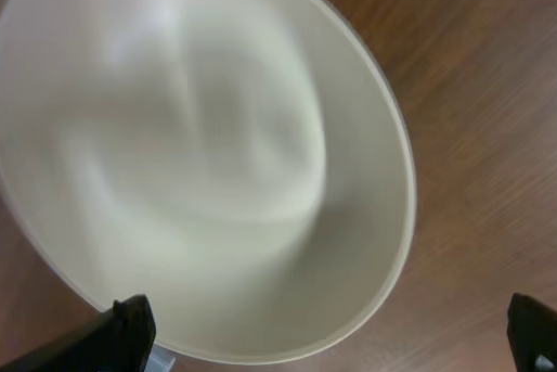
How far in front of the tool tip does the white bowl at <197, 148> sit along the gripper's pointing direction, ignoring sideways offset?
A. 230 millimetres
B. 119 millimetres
B
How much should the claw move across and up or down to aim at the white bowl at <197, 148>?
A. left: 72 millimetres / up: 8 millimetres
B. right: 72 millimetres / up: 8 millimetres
A
